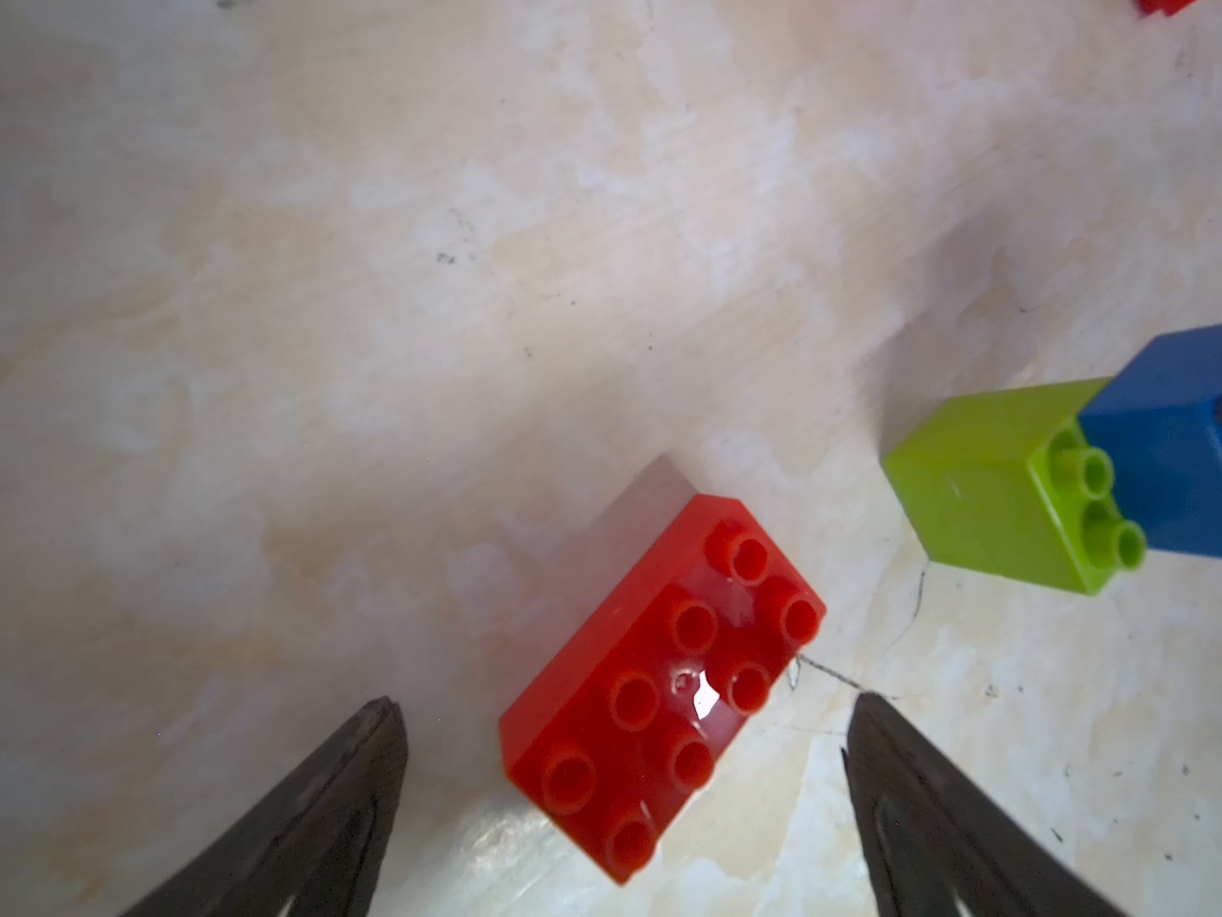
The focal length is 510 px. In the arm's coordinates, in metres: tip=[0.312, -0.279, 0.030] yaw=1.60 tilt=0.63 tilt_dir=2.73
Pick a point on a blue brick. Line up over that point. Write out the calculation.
Blue brick: pixel (1210, 425)
Where the gripper would land: (618, 729)
Error right in the picture ≈ 0.093 m
Error up in the picture ≈ 0.050 m
Picture right, in the arm's axes = (cos(yaw), sin(yaw)) = (cos(1.60), sin(1.60)) = (-0.029, 1.000)
Picture up, in the arm's axes = (-sin(yaw), cos(yaw)) = (-1.000, -0.029)
Move = error right × picture right + error up × picture up = 0.093 × (-0.029, 1.000) + 0.050 × (-1.000, -0.029) = (-0.053, 0.092) m
Target = tip + move = (0.312, -0.279) + (-0.053, 0.092) = (0.259, -0.187) m
Length of the move = √((-0.053)² + 0.092²) = 0.106 m
Lined up already (within 0.02 m)? 0.106 ≥ 0.02, so no
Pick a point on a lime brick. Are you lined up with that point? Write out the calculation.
Lime brick: pixel (1002, 482)
Where the gripper would land: (618, 729)
Error right in the picture ≈ 0.080 m
Error up in the picture ≈ 0.042 m
Picture right, in the arm's axes = (cos(yaw), sin(yaw)) = (cos(1.60), sin(1.60)) = (-0.029, 1.000)
Picture up, in the arm's axes = (-sin(yaw), cos(yaw)) = (-1.000, -0.029)
Move = error right × picture right + error up × picture up = 0.080 × (-0.029, 1.000) + 0.042 × (-1.000, -0.029) = (-0.044, 0.079) m
Target = tip + move = (0.312, -0.279) + (-0.044, 0.079) = (0.268, -0.200) m
Length of the move = √((-0.044)² + 0.079²) = 0.090 m
Lined up (within 0.02 m)? 0.090 ≥ 0.02, so no
